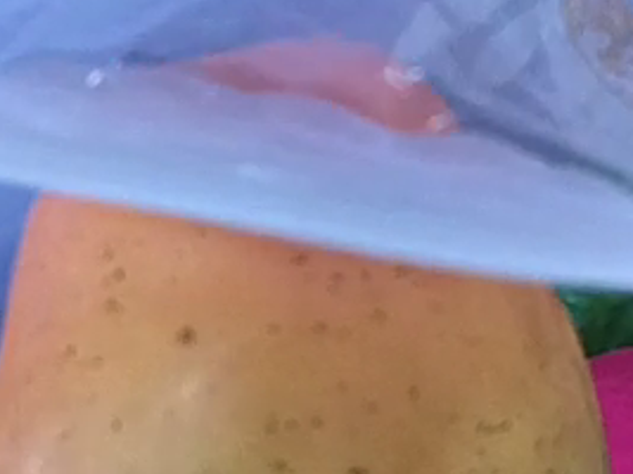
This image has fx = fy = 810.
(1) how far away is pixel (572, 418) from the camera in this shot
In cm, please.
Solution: 7.5 cm
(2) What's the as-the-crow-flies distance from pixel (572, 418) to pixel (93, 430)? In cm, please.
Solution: 4.6 cm
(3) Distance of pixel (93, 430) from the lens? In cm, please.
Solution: 6.6 cm
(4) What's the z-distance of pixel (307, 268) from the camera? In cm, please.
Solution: 7.2 cm
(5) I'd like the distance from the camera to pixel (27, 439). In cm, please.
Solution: 6.9 cm
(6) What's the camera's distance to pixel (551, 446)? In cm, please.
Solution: 7.2 cm
